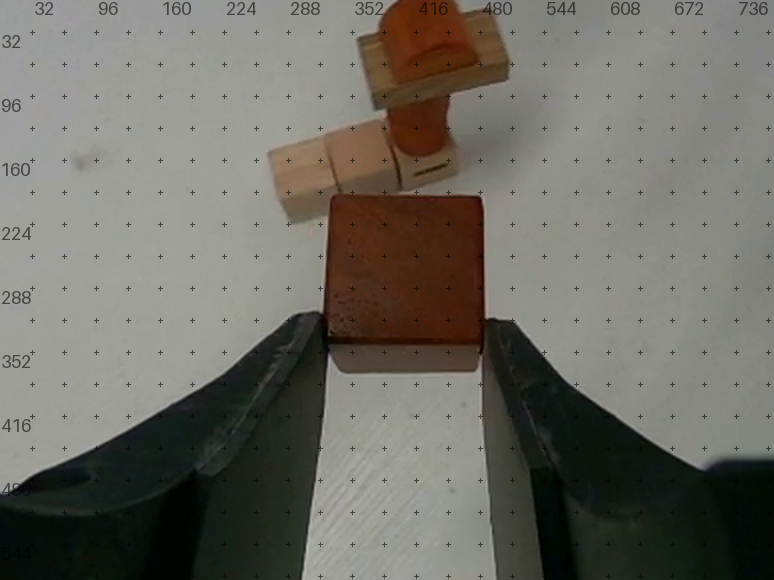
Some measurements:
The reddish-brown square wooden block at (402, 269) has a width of 1 in.
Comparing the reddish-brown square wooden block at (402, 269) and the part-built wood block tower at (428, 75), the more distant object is the part-built wood block tower.
